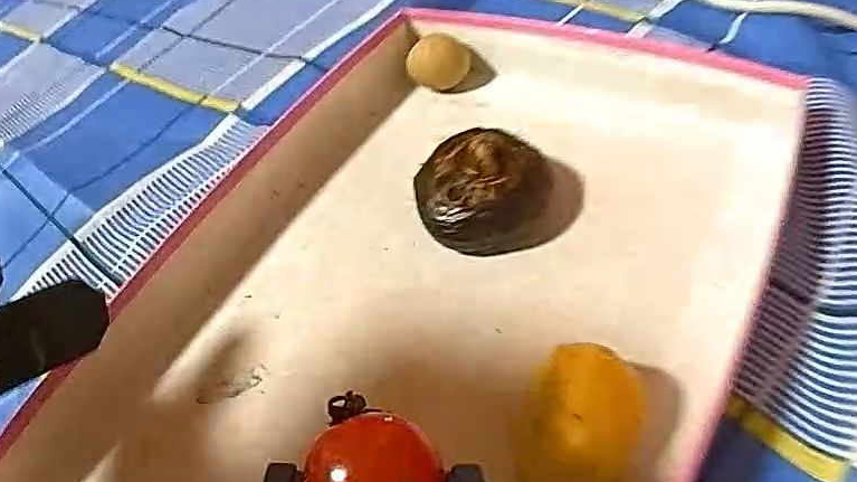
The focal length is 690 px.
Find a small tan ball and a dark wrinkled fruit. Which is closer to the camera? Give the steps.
Small tan ball: at (438, 59), depth ≈ 29.2 cm
Dark wrinkled fruit: at (483, 191), depth ≈ 22.3 cm
Depths: 22.3 < 29.2
Answer: dark wrinkled fruit
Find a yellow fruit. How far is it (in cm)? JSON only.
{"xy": [580, 423], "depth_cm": 16.1}
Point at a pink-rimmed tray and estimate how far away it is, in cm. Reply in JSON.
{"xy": [685, 265], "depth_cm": 21.0}
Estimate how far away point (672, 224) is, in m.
0.22
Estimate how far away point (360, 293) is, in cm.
24.3
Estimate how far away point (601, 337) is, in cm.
20.3
